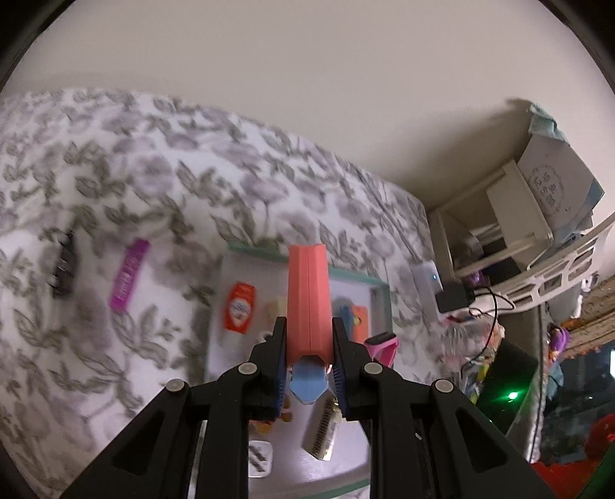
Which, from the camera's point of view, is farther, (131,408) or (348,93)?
(348,93)

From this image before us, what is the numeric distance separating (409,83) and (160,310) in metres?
0.51

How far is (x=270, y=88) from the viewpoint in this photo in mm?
316

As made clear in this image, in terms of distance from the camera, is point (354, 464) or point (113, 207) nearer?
point (113, 207)

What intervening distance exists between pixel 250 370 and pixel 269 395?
12 millimetres

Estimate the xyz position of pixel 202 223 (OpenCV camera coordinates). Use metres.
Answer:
(-0.123, -0.048, 0.259)

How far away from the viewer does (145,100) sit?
26.4 centimetres

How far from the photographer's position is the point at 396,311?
1.205 feet

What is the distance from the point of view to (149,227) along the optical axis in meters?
0.22

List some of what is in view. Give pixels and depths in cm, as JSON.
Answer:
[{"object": "purple bar", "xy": [129, 276], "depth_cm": 19.7}, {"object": "teal-rimmed tray", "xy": [265, 251], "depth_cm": 25.5}, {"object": "floral bedspread", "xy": [115, 173], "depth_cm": 21.4}]

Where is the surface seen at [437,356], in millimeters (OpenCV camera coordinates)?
(258, 182, 386)

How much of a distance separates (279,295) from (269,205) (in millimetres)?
126

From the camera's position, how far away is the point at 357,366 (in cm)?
8.1

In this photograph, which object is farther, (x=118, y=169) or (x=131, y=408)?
(x=118, y=169)

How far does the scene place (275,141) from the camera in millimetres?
365

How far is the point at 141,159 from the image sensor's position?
9.29 inches

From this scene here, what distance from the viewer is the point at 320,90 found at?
32.5 centimetres

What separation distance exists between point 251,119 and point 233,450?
45.0 centimetres
